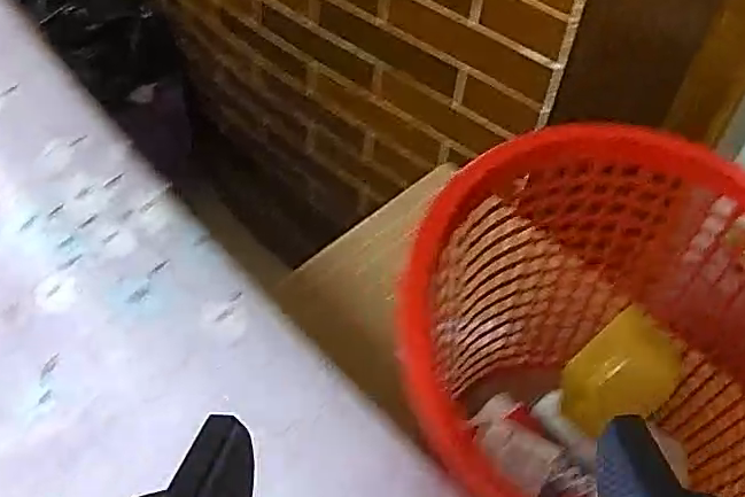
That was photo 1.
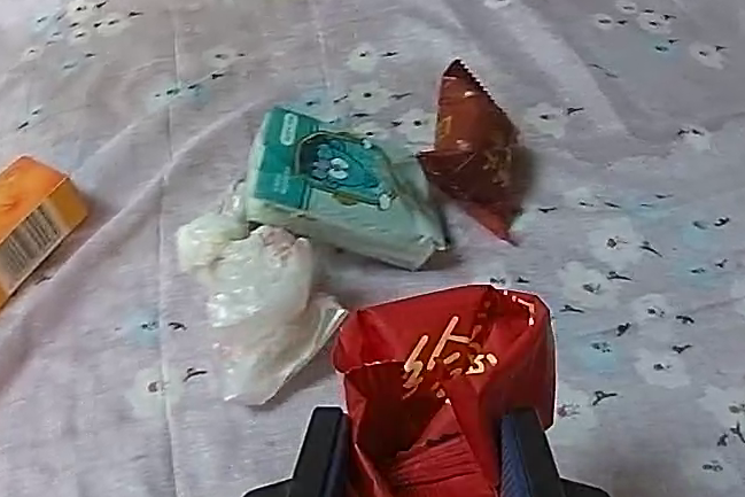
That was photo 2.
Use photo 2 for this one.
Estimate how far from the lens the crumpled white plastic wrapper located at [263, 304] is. I'd say 232mm.
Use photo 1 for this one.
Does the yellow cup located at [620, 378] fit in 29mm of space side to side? No
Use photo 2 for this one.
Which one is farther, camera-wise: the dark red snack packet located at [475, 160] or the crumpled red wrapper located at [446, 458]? That's the dark red snack packet.
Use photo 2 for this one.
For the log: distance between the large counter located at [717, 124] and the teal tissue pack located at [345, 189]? Approximately 207mm.
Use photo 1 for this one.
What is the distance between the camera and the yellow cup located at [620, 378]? That's 346mm.
